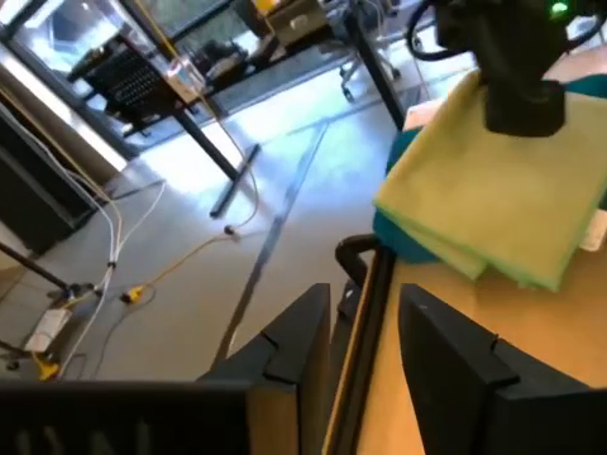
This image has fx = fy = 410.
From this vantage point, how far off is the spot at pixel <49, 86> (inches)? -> 167.1
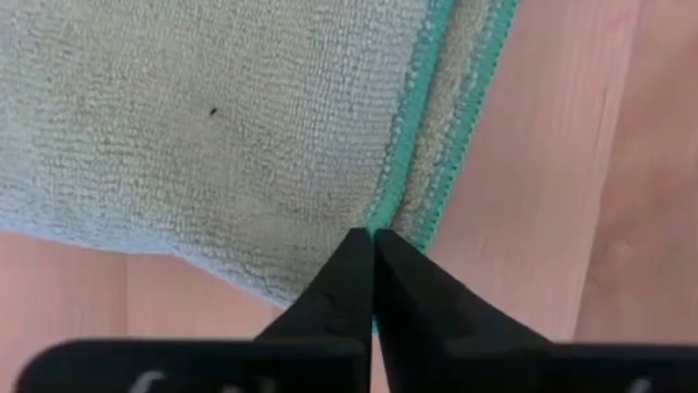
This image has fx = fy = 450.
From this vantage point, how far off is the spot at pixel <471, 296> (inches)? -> 3.0
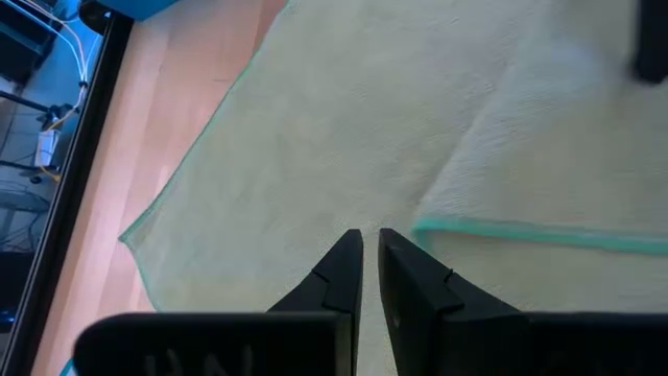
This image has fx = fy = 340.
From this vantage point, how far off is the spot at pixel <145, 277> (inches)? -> 10.6
